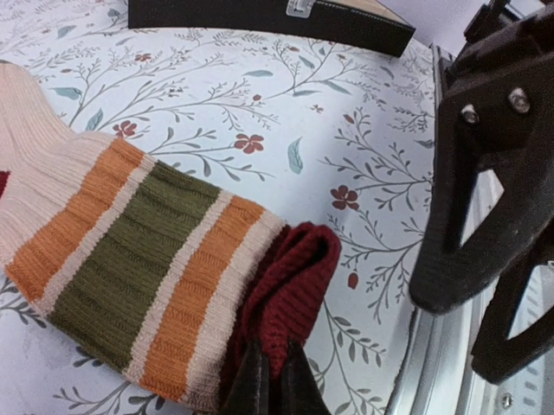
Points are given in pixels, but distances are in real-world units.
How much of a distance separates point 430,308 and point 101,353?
10.0 centimetres

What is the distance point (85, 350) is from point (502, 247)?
0.440 feet

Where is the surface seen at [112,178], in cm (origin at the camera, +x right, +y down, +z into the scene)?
(-6.9, -1.1, 11.3)

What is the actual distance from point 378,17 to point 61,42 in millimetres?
336

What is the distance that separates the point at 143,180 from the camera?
119mm

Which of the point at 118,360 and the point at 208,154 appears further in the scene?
the point at 208,154

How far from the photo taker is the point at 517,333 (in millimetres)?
134

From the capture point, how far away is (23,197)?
0.097 meters

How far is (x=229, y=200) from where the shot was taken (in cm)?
12.7

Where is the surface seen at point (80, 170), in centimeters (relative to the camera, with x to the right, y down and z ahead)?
(-8.5, -1.4, 11.0)

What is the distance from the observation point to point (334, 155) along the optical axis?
181 mm

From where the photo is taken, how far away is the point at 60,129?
0.128 metres

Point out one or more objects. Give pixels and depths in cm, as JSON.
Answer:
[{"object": "dark red cuff", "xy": [291, 276], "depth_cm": 10.0}]

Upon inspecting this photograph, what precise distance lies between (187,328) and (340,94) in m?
0.210

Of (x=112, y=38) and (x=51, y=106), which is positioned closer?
(x=51, y=106)

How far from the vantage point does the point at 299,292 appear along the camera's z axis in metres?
0.095

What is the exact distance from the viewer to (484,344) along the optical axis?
0.081 metres

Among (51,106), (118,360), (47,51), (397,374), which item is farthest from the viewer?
(47,51)
